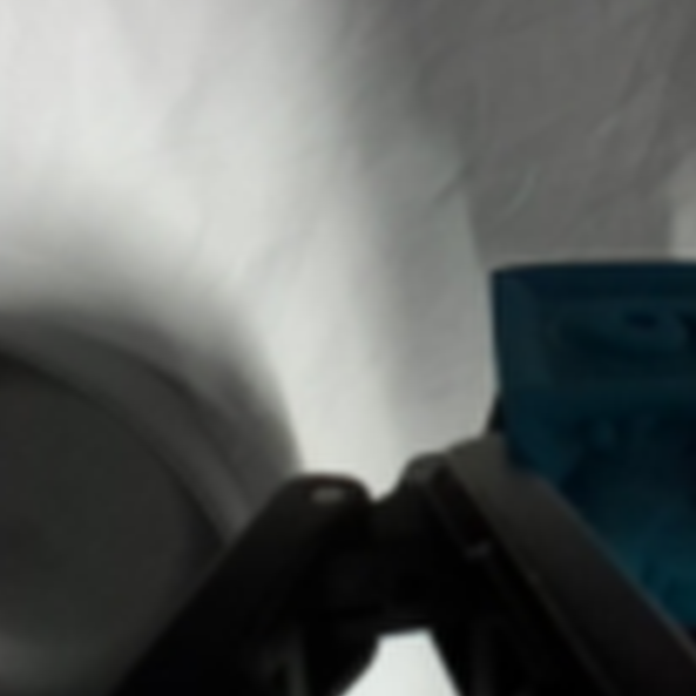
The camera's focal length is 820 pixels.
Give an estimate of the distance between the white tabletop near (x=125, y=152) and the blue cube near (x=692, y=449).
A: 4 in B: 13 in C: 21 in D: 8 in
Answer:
D
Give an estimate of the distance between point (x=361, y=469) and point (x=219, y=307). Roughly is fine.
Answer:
3 in.
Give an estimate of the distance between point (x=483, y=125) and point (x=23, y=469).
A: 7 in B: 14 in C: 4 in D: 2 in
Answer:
A
